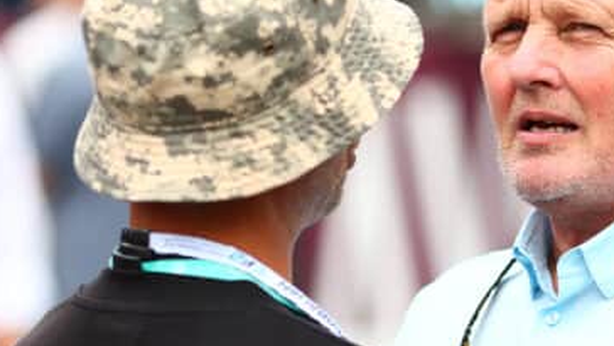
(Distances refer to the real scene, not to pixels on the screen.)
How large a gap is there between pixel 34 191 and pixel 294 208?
8.67 metres

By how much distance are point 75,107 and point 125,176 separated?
9025 millimetres

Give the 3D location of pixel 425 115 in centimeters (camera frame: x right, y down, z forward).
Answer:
(52, -25, 2244)

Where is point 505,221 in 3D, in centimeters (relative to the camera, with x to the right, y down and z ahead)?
(87, 22, 2272)

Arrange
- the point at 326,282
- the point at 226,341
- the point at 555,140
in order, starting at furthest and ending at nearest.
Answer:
the point at 326,282, the point at 555,140, the point at 226,341

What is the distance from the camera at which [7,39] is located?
2023cm

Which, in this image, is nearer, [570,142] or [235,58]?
[235,58]

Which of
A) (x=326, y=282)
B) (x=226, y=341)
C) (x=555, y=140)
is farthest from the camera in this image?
(x=326, y=282)

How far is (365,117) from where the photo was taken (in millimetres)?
5787

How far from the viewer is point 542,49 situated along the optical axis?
22.4 ft

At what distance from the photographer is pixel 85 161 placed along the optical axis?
19.4ft

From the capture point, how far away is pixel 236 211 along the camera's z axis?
227 inches

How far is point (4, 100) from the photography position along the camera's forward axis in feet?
47.0

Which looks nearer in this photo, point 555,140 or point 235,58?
point 235,58

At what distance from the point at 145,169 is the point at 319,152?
0.63ft

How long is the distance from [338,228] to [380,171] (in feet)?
1.58

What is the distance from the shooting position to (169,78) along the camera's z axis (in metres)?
5.60

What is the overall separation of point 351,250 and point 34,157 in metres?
6.91

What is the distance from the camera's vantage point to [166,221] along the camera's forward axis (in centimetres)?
579

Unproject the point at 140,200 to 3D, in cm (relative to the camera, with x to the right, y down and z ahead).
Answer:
(-18, 3, 571)

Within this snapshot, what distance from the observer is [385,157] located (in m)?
22.2

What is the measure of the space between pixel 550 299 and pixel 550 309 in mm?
38
